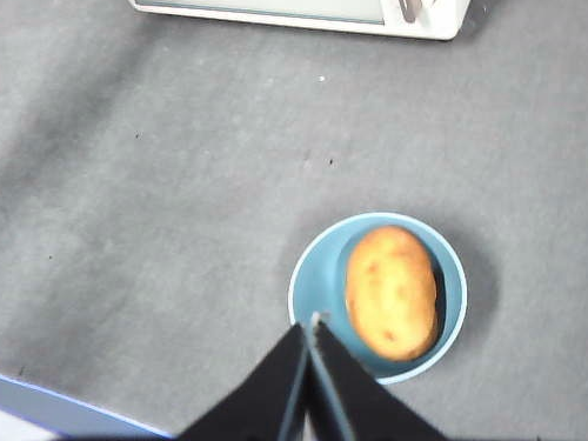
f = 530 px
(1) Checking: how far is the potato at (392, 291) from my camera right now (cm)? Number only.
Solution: 34.7
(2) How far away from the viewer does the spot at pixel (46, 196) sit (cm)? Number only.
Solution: 56.2
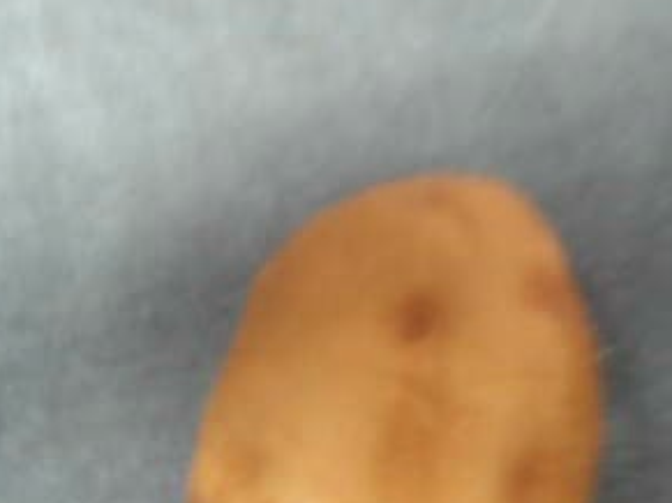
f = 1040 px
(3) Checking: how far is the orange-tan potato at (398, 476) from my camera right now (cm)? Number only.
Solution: 14.2
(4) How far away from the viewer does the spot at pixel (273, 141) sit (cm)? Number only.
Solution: 22.4
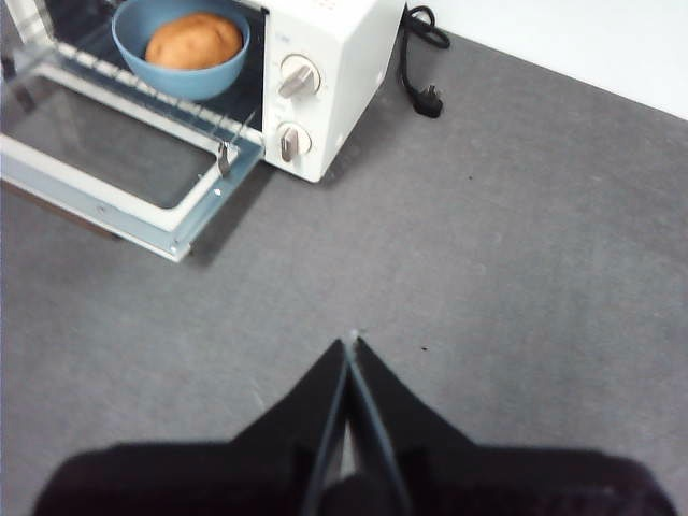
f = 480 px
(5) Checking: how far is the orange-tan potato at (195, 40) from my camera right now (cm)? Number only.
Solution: 43.5
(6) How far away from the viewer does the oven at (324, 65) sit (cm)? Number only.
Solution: 40.0
